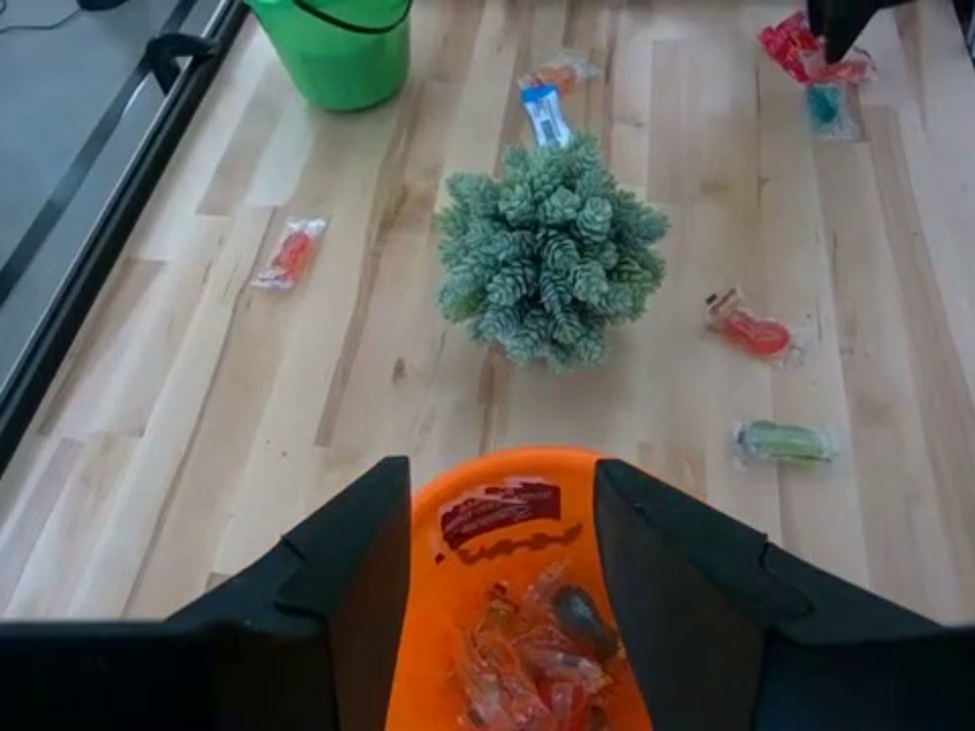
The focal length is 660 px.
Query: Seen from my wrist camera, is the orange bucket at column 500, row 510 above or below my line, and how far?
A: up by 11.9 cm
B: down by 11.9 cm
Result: B
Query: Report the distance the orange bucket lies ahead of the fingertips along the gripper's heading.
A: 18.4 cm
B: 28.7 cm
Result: A
